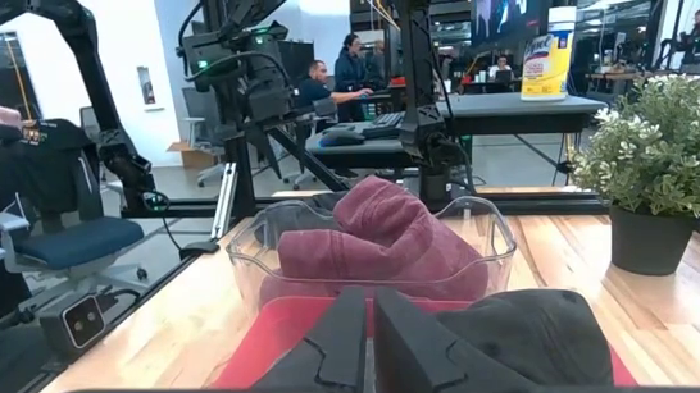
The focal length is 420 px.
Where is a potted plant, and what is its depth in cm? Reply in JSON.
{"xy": [659, 164], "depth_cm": 40.8}
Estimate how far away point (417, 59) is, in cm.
64.7
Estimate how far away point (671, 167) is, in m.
0.401
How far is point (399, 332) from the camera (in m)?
0.080
